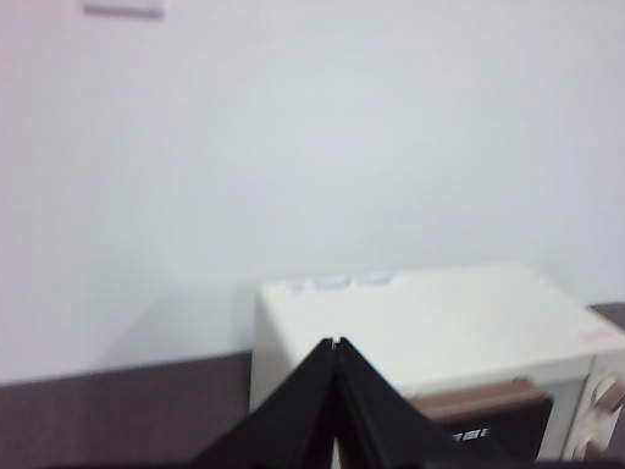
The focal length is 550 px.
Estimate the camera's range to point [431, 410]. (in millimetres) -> 463 mm.
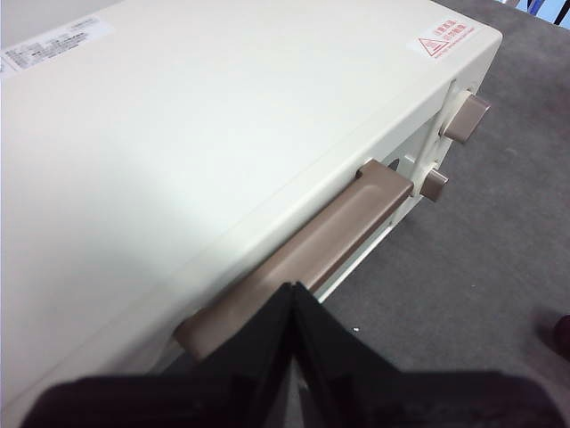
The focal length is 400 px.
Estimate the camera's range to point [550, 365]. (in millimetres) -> 350 mm.
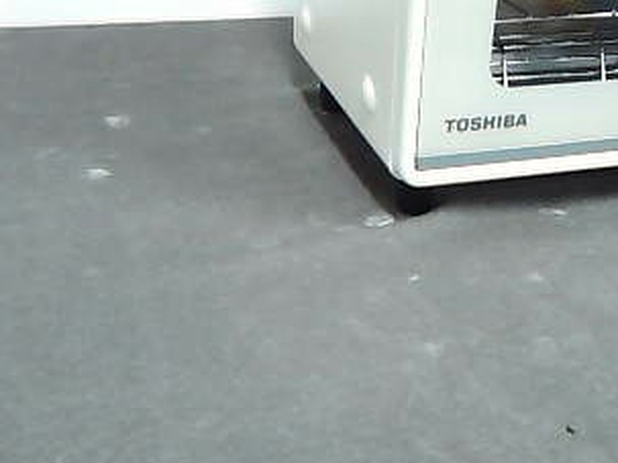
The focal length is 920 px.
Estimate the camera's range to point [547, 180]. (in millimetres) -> 505 mm.
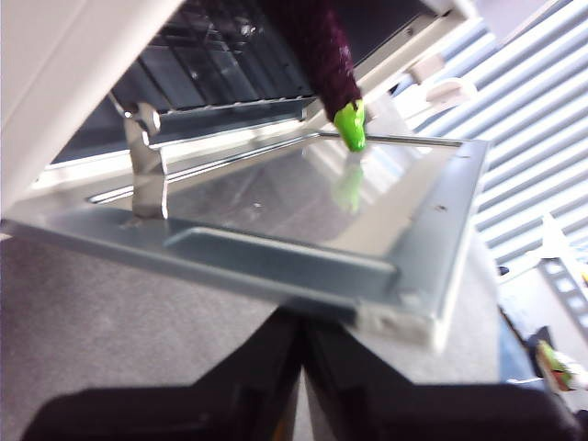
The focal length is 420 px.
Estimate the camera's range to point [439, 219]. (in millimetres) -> 161 mm.
